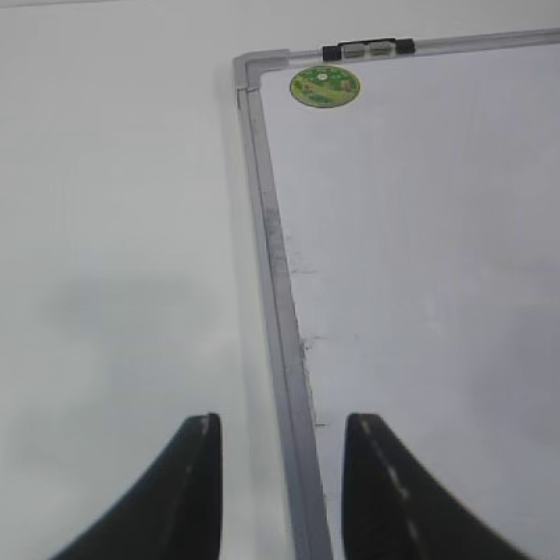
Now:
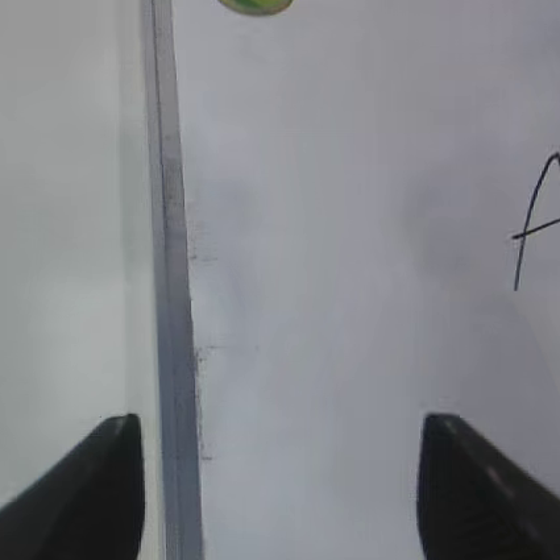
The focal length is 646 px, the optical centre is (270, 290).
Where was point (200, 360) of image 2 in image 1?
[306, 348]
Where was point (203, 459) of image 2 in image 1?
[317, 425]
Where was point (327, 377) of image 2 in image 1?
[422, 356]
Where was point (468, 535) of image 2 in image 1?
on the gripper
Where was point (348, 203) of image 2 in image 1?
[422, 224]
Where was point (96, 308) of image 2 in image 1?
[217, 316]
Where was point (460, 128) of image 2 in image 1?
[515, 162]
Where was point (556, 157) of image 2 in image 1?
out of view
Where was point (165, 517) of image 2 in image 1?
[286, 473]
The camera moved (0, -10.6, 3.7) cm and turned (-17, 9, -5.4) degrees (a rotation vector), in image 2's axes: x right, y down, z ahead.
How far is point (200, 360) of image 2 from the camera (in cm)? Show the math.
Match in image 1: (306, 348)
Lens distortion: small
Without the rotation = (306, 348) rotated by (17, -9, 5.4) degrees = (207, 152)
Shift in y = 152 - 360 = -208 px
Pixels from centre = 152 - 290 = -138 px
Depth = (focal length * move down - pixels from centre * move ahead) / shift = (646 * (-10.6) - (-138) * 3.7) / (-208) = (-6847.6 - (-510.6)) / (-208) = -6337 / (-208) = 30.5 cm
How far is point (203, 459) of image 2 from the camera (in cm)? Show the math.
Match in image 1: (317, 425)
Lens distortion: small
Without the rotation = (317, 425) rotated by (17, -9, 5.4) degrees = (211, 230)
Shift in y = 230 - 459 = -229 px
Pixels from centre = 230 - 290 = -60 px
Depth = (focal length * move down - pixels from centre * move ahead) / shift = (646 * (-10.6) - (-60) * 3.7) / (-229) = (-6847.6 - (-222)) / (-229) = -6625.6 / (-229) = 28.9 cm
